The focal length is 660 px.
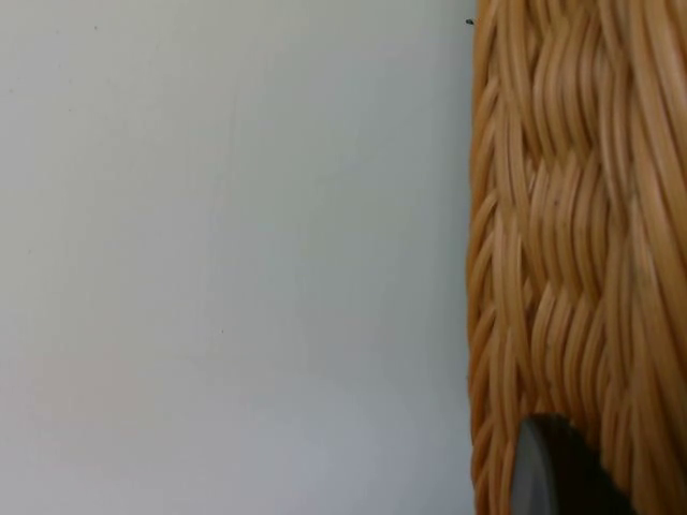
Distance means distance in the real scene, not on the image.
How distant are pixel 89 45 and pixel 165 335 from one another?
3.92 inches

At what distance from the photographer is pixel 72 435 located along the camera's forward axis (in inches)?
8.55

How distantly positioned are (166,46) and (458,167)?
0.138m

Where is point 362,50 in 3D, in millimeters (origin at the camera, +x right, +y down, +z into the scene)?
(6, -90, 273)

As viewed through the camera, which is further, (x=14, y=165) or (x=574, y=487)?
(x=14, y=165)

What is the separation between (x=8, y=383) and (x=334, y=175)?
0.138 metres

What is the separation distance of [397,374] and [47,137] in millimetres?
165

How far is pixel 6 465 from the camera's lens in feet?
0.679

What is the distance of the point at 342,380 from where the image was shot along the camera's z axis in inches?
10.71

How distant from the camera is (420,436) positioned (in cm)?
29.4

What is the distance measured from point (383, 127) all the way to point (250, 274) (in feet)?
0.285

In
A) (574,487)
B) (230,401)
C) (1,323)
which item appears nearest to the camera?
(574,487)

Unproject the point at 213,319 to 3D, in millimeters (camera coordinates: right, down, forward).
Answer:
(-49, 18, 241)

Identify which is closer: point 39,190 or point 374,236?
point 39,190

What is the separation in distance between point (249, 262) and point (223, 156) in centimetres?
4.0

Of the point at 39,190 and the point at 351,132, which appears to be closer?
the point at 39,190

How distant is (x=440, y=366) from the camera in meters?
0.299

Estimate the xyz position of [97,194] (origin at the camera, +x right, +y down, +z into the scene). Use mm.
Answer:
(-83, -25, 219)

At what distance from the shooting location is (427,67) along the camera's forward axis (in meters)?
0.291

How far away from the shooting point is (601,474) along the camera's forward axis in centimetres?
9.3

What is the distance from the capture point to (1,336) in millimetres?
206

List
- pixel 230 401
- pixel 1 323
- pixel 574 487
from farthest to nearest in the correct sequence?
pixel 230 401, pixel 1 323, pixel 574 487

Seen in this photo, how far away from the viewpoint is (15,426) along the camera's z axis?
20.8cm
